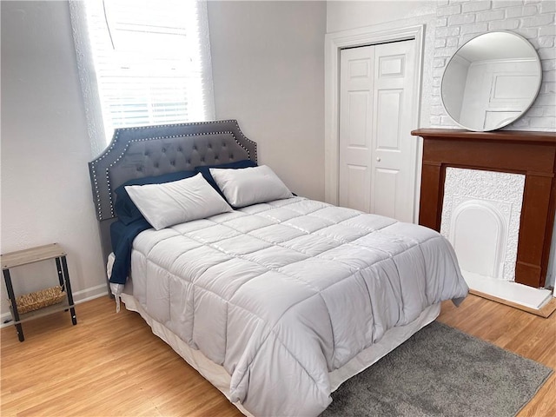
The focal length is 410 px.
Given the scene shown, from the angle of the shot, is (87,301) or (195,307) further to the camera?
(87,301)

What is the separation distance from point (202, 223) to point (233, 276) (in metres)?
0.94

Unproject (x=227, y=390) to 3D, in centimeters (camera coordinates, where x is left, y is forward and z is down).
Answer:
(25, 204, 90)

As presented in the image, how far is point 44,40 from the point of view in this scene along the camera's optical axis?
278cm

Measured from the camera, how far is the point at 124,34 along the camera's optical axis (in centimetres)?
311

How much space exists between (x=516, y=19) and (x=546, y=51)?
1.05ft

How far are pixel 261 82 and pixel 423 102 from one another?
1.52 m

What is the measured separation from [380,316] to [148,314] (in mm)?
1490

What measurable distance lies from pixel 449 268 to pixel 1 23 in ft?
10.5

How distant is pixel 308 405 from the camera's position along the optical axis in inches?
64.8

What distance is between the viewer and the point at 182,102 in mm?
3520

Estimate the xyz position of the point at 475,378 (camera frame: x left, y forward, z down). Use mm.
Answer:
(-1044, 2180, 897)

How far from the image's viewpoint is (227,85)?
3.74 metres

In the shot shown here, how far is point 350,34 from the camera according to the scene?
4.12 m

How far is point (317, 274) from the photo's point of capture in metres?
1.99

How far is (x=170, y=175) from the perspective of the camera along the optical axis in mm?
3295

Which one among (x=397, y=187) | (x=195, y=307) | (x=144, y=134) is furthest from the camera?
(x=397, y=187)

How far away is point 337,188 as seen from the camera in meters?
4.70

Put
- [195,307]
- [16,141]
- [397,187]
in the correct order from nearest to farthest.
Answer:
[195,307] → [16,141] → [397,187]

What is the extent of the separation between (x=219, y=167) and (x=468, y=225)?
214cm

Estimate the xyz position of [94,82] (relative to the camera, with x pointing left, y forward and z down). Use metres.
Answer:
(1.34, 3.01, -0.92)

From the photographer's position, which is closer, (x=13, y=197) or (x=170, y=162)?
(x=13, y=197)

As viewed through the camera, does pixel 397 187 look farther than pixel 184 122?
Yes
